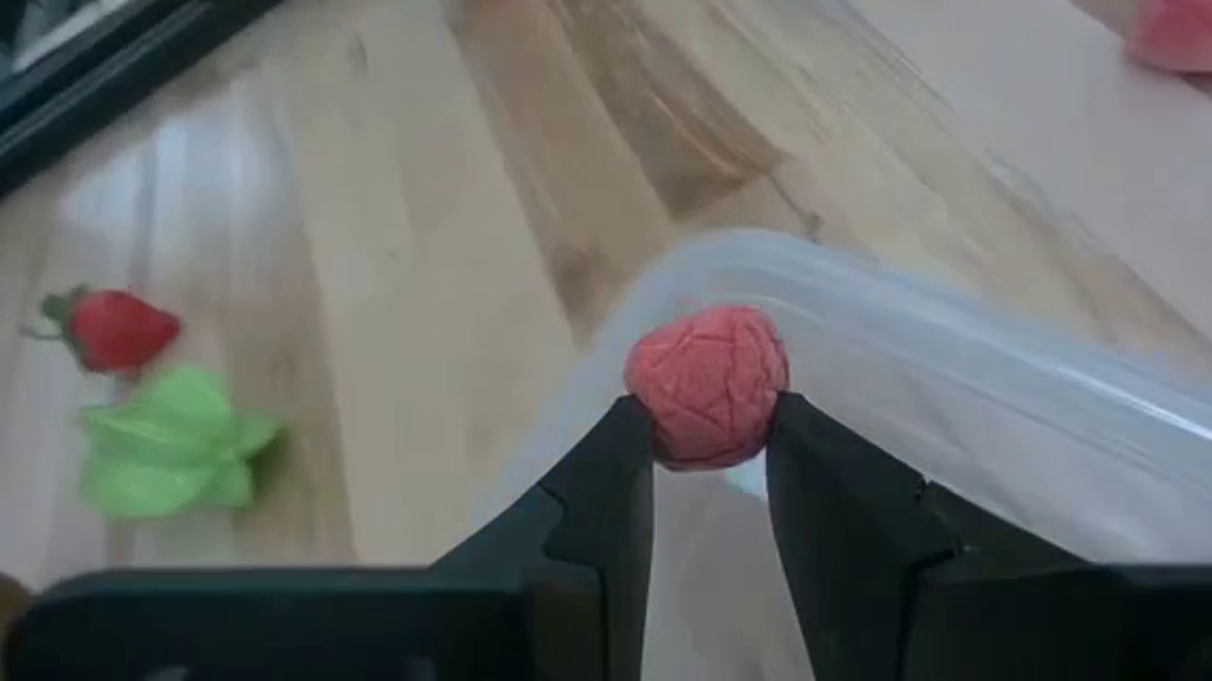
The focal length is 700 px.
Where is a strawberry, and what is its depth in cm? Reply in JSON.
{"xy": [116, 331], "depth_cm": 26.8}
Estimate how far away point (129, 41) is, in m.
0.406
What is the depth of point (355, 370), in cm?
24.1
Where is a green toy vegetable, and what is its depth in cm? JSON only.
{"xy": [173, 442], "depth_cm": 20.8}
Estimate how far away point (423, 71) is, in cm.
30.9
